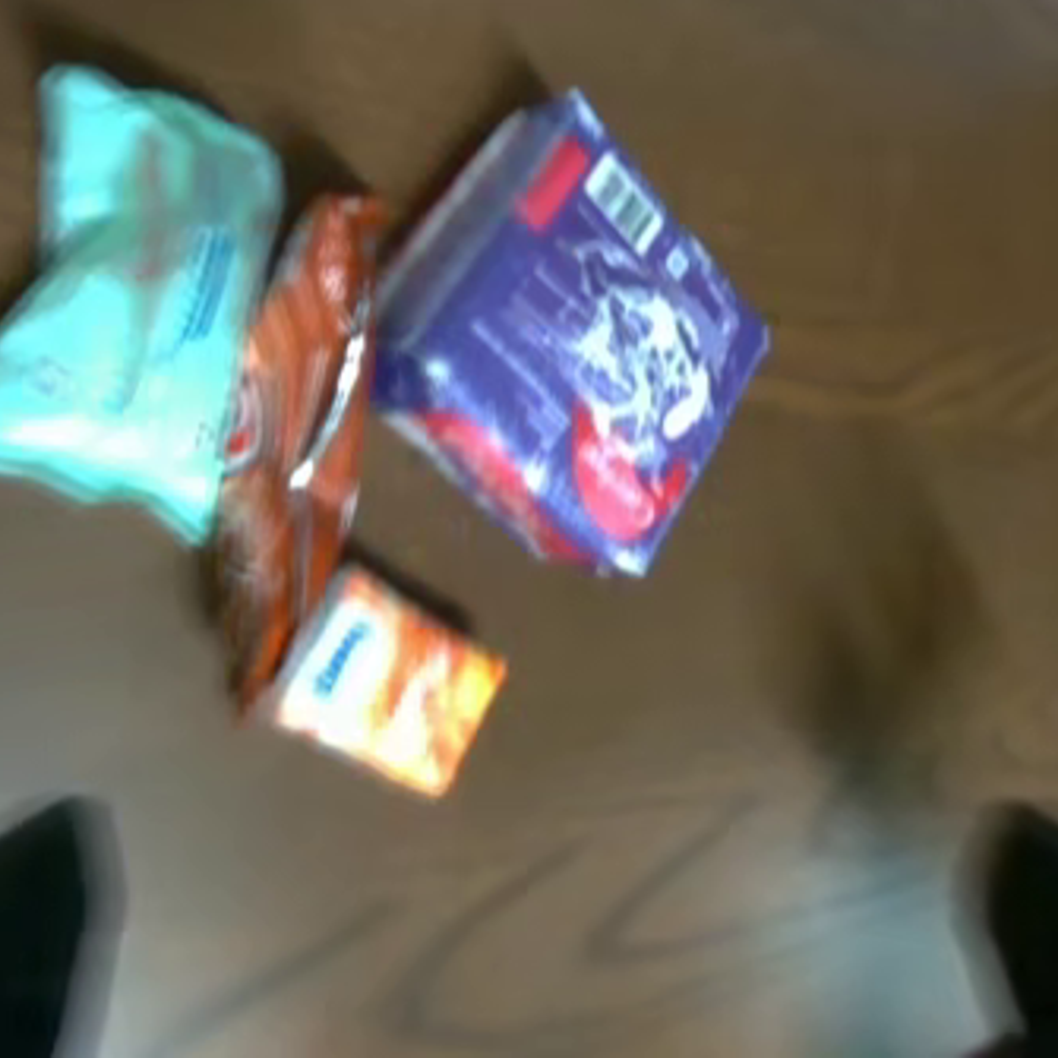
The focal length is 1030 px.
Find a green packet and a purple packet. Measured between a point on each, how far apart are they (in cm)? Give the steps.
Green packet: at (90, 412), depth ≈ 27.5 cm
Purple packet: at (573, 336), depth ≈ 34.0 cm
Difference in the image plane ≈ 13.6 cm
Depth difference = 34.0 - 27.5 = 6.5 cm
Total distance = √(difference in the image plane² + depth difference²) = √(13.6² + 6.5²) = 15.1 cm
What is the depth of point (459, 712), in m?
0.354
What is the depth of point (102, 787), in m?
0.313
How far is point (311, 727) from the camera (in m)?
0.326
